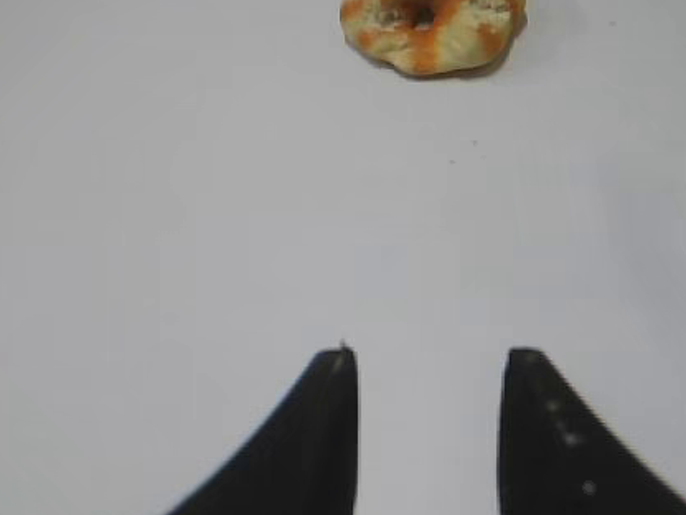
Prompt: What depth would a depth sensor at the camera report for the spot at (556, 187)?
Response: Around 38.1 cm

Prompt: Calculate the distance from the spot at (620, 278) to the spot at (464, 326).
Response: Around 7.4 cm

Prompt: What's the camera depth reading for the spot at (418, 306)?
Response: Around 35.3 cm

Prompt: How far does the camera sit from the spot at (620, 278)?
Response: Around 35.2 cm

